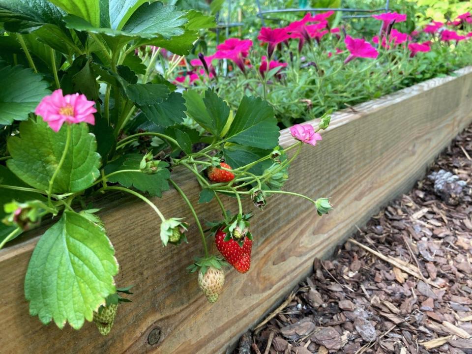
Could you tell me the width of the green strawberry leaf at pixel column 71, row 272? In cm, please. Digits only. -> 5.4
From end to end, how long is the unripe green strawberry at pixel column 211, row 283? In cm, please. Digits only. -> 2.2
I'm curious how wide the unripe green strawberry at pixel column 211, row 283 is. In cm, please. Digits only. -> 1.6
